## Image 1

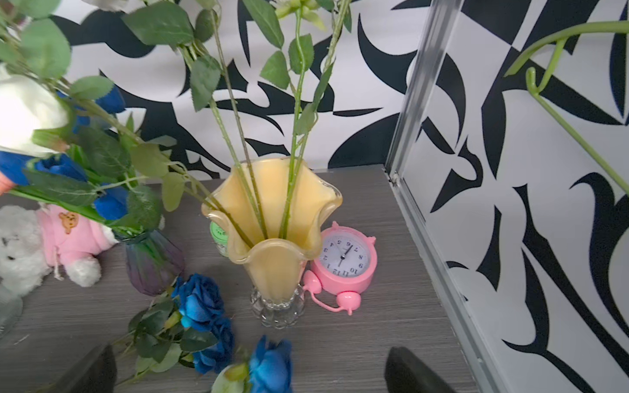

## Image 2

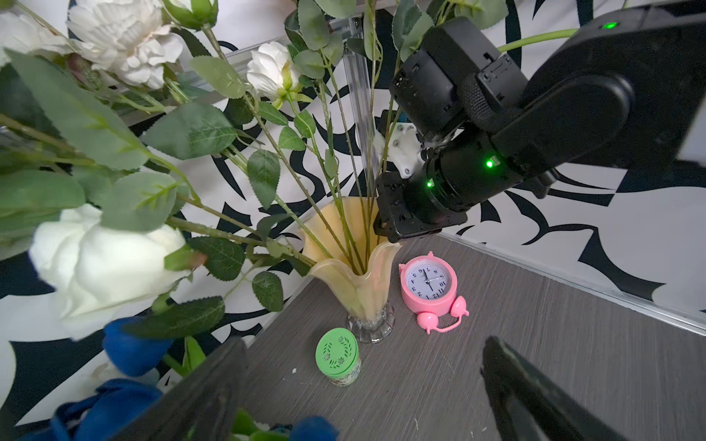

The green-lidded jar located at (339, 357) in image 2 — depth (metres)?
0.382

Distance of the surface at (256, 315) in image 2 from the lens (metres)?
0.503

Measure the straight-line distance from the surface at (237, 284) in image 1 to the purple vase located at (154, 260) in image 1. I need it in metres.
0.141

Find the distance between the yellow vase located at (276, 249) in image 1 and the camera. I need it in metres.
0.274

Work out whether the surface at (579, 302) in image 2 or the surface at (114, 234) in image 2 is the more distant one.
surface at (579, 302) in image 2

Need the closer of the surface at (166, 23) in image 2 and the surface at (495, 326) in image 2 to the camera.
surface at (166, 23) in image 2

